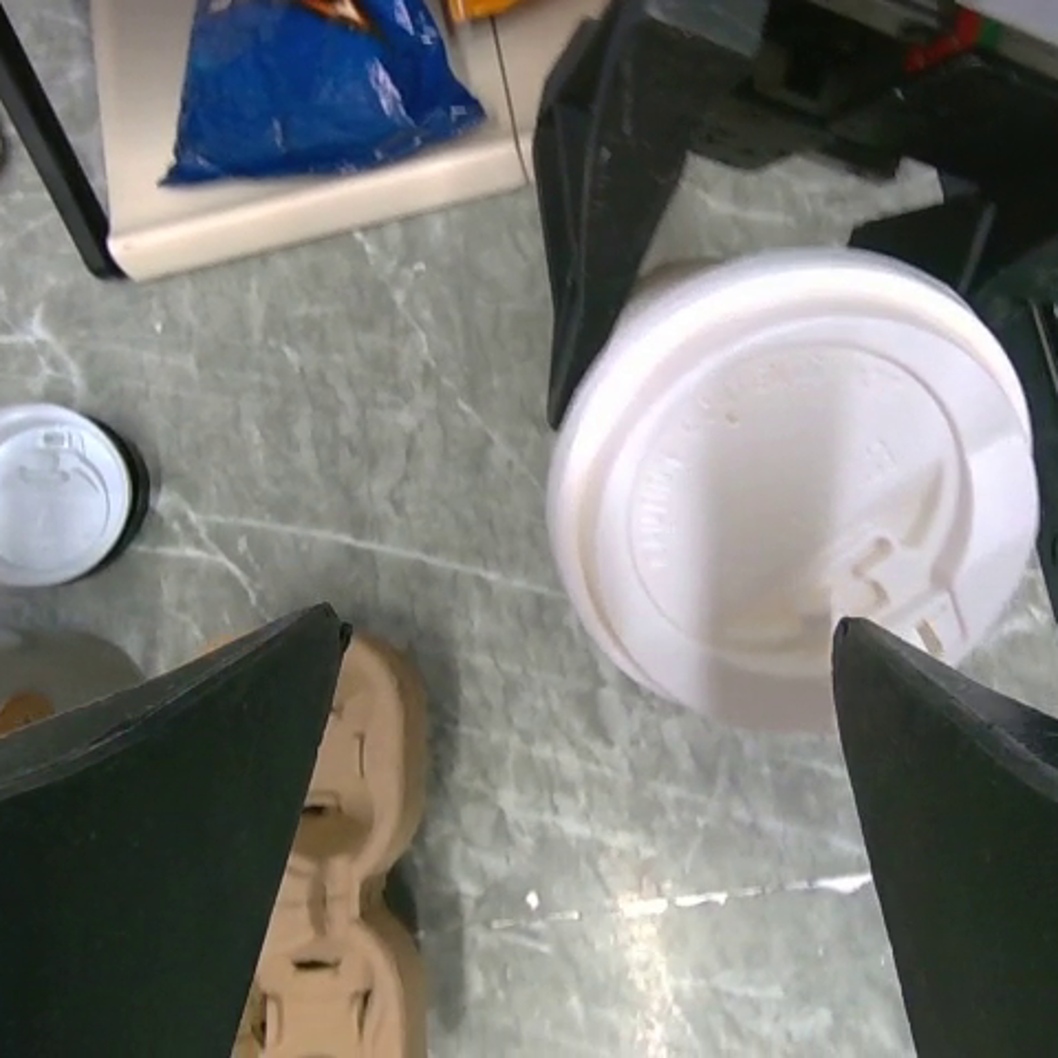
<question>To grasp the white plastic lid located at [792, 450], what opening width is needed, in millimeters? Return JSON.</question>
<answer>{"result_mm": 85}</answer>
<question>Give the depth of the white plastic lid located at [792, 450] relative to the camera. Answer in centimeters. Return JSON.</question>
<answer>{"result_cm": 14.8}</answer>
